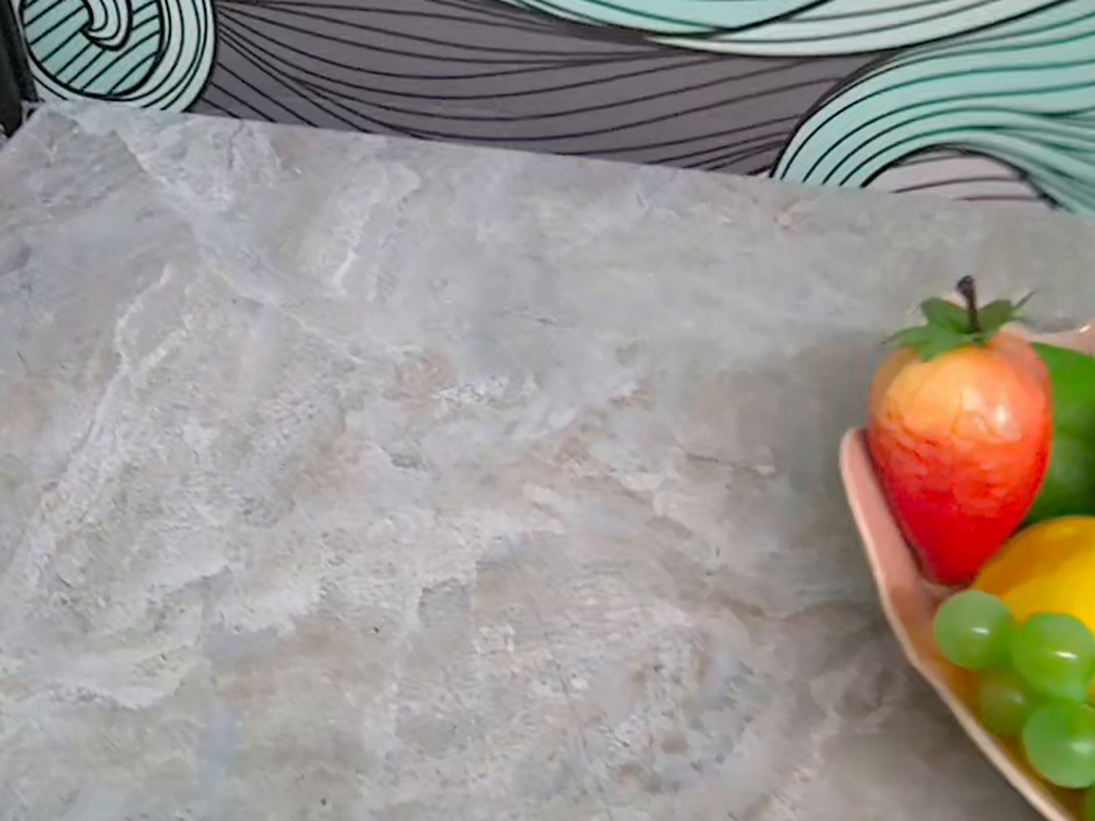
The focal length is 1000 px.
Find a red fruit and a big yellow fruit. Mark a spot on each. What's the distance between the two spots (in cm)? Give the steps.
Red fruit: at (958, 430), depth ≈ 27.6 cm
Big yellow fruit: at (1077, 567), depth ≈ 26.2 cm
Offset across the image ≈ 4.2 cm
Depth offset = 27.6 − 26.2 = 1.4 cm
Straight-line distance = √(offset across the image² + depth offset²) = √(4.2² + 1.4²) = 4.4 cm
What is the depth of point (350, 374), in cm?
41.9
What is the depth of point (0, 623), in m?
0.33
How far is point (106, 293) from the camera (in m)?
0.45
